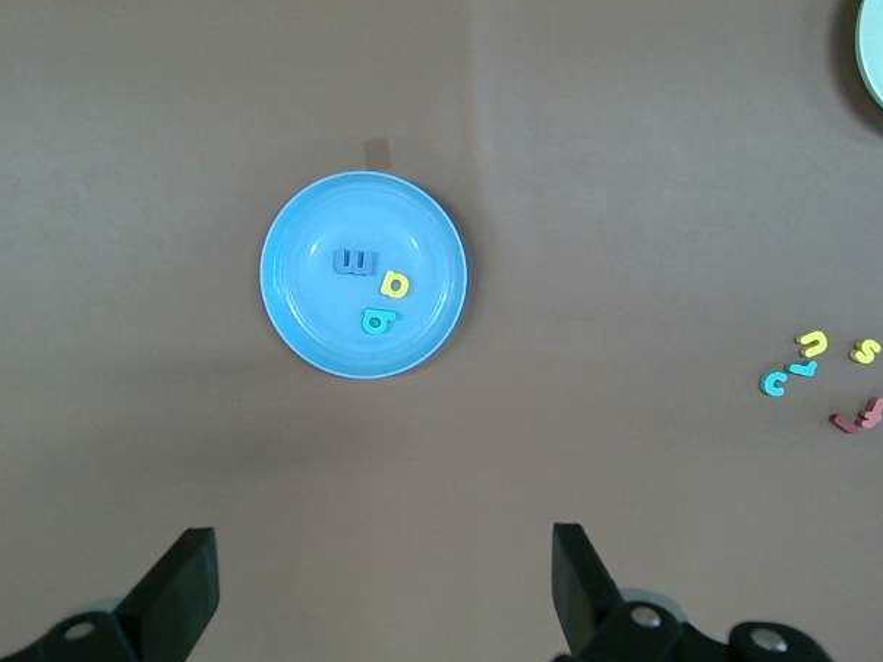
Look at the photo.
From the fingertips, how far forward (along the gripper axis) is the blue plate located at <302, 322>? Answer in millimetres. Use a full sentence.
Measured along the approach axis, the fingertips are short of the blue plate located at <302, 322> by 400 mm.

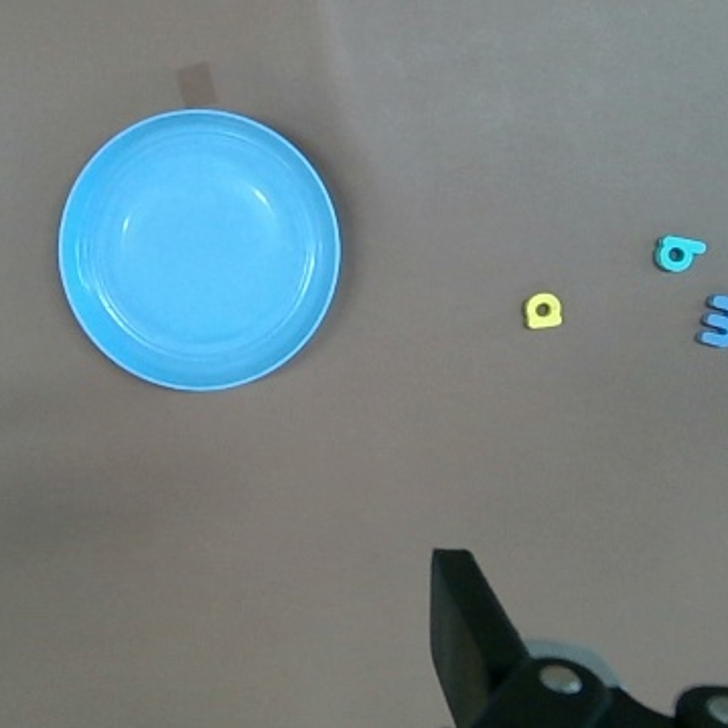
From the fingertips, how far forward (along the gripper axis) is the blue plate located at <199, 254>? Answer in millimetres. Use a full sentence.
Measured along the approach axis, the fingertips are short of the blue plate located at <199, 254> by 410 mm.

